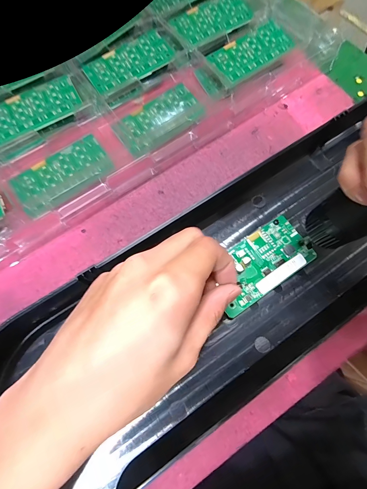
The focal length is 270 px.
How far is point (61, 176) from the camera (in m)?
0.263
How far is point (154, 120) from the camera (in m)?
0.285
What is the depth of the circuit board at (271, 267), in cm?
23.5
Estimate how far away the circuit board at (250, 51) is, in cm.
30.0
